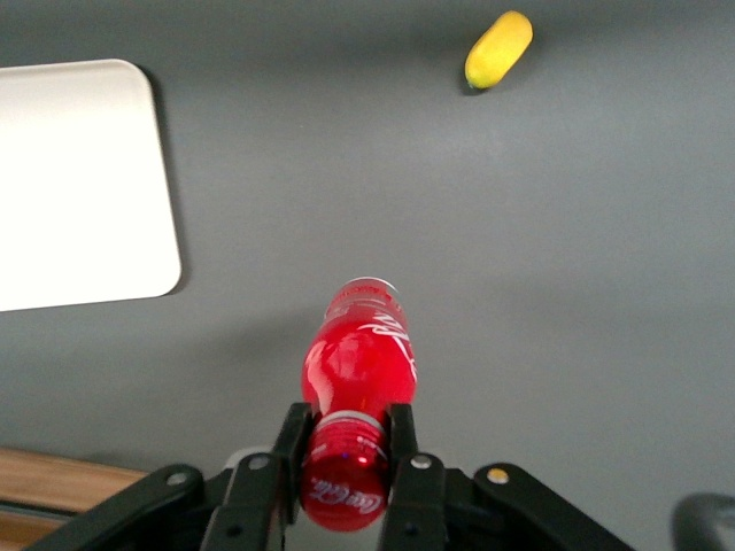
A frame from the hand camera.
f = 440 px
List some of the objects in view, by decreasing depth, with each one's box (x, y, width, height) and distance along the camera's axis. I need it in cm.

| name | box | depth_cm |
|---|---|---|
| white tray | [0, 60, 180, 251] | 50.2 |
| yellow plastic fruit | [465, 11, 68, 79] | 44.9 |

